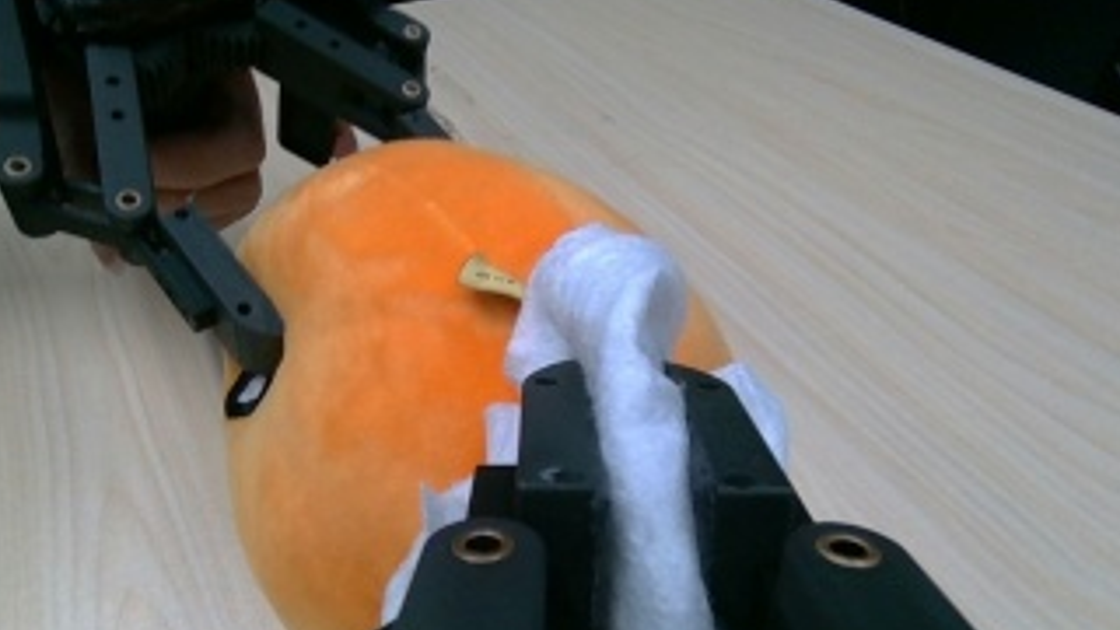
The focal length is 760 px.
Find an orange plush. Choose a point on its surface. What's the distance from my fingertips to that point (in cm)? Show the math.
Where the fingertips would meet: pixel (605, 411), depth ≈ 11.2 cm
Orange plush: pixel (362, 432), depth ≈ 13.2 cm
Forward = object depth - fingertip depth = 13.2 - 11.2 = 2.0 cm
Right of the fingertips ≈ -4.0 cm
Down from the fingertips ≈ 0.5 cm
Total distance = sqrt(forward^2 + right^2 + down^2) = sqrt(2.0^2 + (-4.0)^2 + 0.5^2) = 4.5 cm
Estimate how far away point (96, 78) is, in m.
0.180
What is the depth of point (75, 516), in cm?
22.7
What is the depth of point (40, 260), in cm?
32.1
